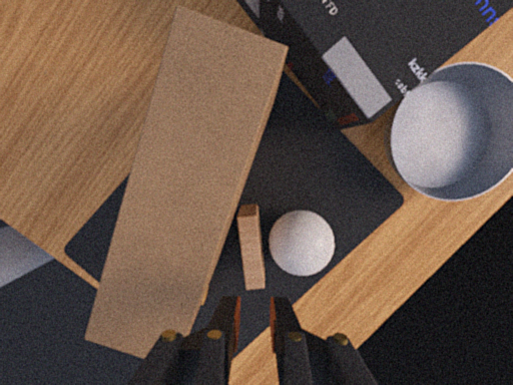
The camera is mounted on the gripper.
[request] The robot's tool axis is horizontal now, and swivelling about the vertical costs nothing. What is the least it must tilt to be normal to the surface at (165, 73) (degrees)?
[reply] 90 deg
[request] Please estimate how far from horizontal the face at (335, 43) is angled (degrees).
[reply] 0 deg
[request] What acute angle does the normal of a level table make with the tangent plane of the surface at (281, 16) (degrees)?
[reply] 0 deg
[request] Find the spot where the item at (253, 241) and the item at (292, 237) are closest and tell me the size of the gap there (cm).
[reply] 0.8cm
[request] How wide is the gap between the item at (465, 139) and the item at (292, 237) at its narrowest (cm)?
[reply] 8.0cm
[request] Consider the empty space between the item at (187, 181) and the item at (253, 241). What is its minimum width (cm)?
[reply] 0.4cm
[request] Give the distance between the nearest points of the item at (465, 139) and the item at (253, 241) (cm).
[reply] 13.3cm
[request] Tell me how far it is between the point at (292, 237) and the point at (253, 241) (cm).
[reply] 3.4cm
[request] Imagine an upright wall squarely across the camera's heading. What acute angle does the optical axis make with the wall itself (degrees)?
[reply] 10 deg
